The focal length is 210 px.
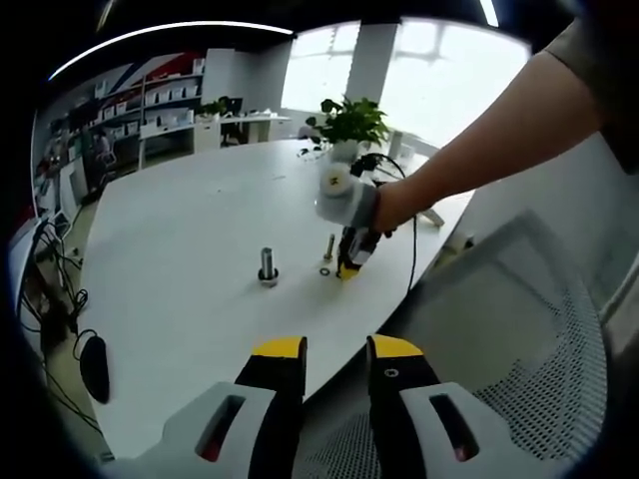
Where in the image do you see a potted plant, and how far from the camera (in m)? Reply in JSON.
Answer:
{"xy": [349, 125], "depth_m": 0.931}

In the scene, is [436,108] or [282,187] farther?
[436,108]

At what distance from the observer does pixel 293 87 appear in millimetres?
3486

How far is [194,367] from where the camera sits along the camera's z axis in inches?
7.81

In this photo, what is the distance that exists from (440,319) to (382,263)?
0.603 ft

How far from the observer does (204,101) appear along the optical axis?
369.5cm

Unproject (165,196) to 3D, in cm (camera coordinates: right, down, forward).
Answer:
(-55.7, -15.7, 52.0)

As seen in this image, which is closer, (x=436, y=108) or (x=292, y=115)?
(x=436, y=108)

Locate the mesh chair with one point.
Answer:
(519, 379)

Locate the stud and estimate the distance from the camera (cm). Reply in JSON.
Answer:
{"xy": [268, 266], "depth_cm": 32.0}

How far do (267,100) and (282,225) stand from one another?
5116 millimetres

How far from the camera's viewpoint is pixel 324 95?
3153 millimetres

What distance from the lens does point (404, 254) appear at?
0.483 metres

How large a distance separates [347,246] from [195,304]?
26.8 cm

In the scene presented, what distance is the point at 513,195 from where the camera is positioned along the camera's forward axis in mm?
1507

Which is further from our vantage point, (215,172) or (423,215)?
(215,172)

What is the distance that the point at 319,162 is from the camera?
97.4 centimetres

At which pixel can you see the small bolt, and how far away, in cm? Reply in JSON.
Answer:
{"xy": [330, 247], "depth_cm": 40.8}

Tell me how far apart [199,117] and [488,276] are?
3.921 meters

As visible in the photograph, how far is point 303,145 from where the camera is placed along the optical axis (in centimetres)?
127.0

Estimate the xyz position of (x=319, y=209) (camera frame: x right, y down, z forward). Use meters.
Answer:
(-0.019, -0.045, 0.271)
